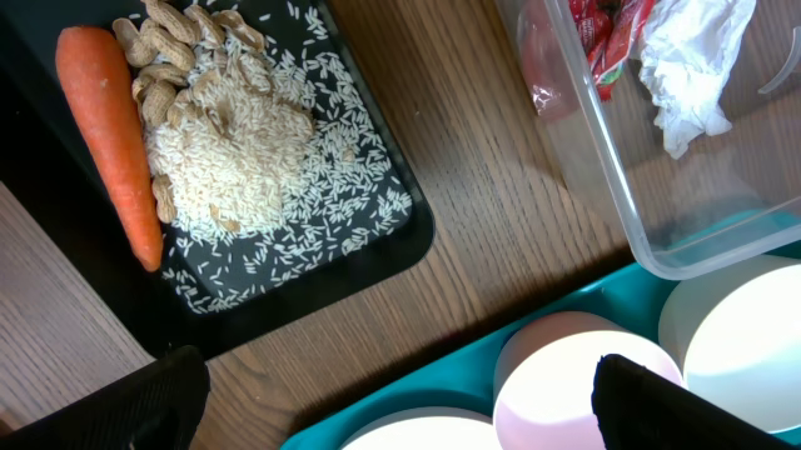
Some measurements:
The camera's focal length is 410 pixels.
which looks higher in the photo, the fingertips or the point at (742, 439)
The fingertips
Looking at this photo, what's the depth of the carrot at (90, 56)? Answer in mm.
196 mm
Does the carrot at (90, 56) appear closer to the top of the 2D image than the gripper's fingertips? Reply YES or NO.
YES
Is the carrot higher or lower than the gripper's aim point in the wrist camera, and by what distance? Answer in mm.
Up: 60 mm
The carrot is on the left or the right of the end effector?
Left
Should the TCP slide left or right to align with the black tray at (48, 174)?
Left
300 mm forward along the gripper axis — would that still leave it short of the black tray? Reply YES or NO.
NO
